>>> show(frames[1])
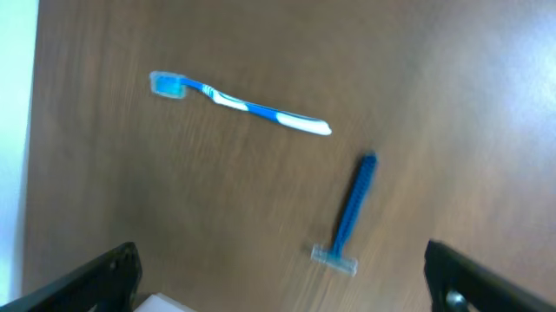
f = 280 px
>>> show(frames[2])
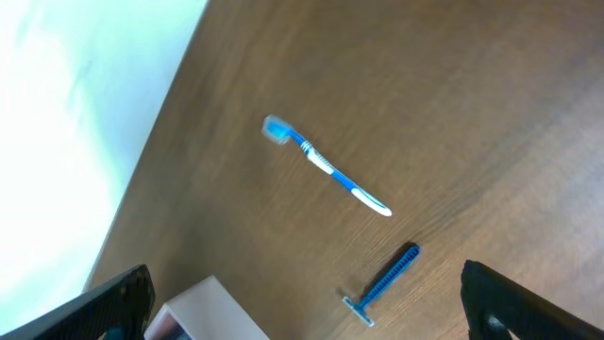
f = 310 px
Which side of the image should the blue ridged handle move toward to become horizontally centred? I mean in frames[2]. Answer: left
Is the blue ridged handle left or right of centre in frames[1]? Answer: right
